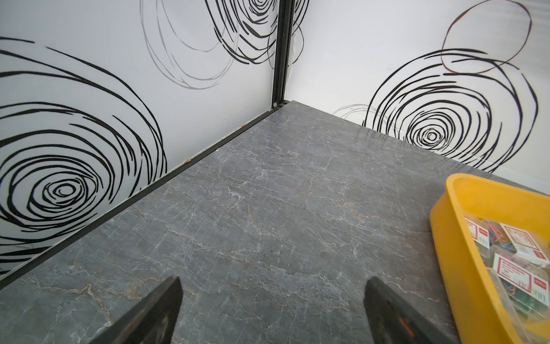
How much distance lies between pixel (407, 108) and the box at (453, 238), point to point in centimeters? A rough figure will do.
It comes to 37 cm.

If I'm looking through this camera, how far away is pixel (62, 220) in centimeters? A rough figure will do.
About 28 cm.

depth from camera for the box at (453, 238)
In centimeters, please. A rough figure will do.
23 cm.

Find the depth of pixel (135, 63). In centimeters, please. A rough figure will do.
Its depth is about 28 cm.

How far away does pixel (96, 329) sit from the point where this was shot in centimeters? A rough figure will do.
That's 18 cm.

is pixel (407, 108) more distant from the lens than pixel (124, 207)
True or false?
true

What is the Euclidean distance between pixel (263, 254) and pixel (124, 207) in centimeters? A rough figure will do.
21 cm or so.

